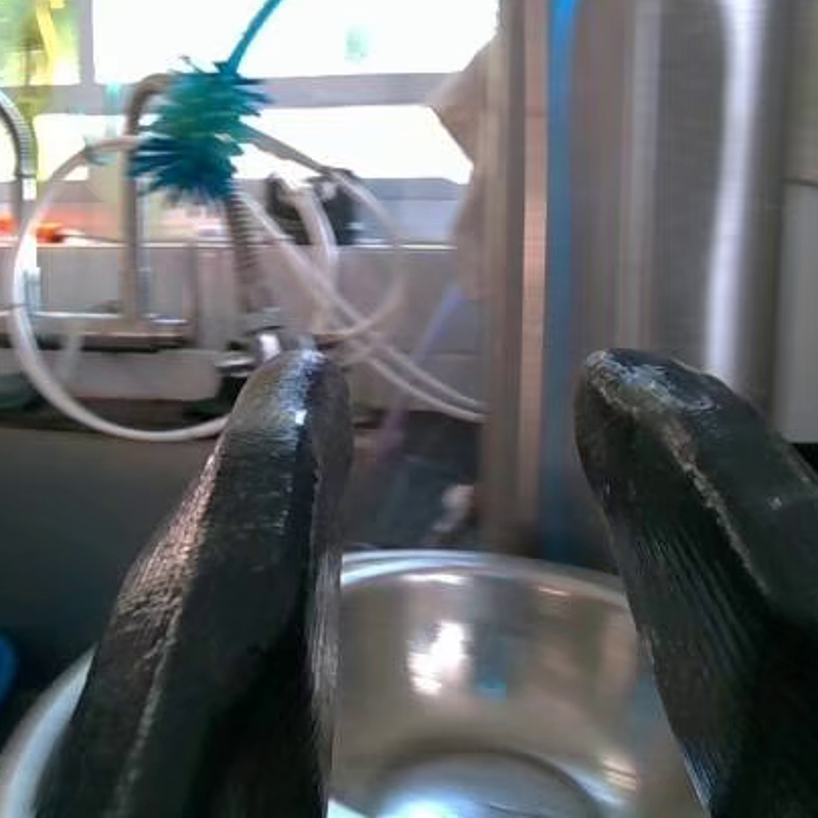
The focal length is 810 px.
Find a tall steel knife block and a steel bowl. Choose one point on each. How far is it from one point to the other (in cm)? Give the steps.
Tall steel knife block: at (640, 79), depth ≈ 28.8 cm
Steel bowl: at (495, 691), depth ≈ 22.0 cm
Offset across the image ≈ 19.8 cm
Depth offset = 28.8 - 22.0 = 6.8 cm
Total distance = √(offset across the image² + depth offset²) = √(19.8² + 6.8²) = 20.9 cm
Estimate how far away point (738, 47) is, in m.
0.28
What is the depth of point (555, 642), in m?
0.23
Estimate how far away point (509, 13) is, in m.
0.31
